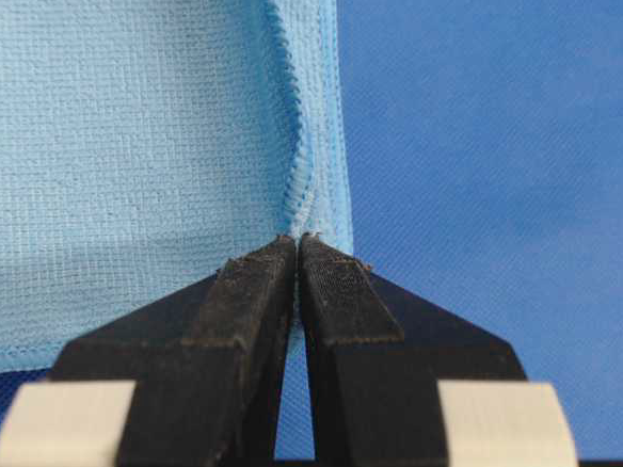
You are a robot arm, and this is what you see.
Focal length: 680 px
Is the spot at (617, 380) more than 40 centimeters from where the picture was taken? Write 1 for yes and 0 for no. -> 0
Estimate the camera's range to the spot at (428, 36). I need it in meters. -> 0.21 meters.
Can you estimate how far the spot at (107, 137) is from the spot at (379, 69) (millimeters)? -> 82 millimeters.
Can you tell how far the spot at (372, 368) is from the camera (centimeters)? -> 8 centimeters.
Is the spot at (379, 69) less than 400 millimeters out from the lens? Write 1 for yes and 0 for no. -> 1
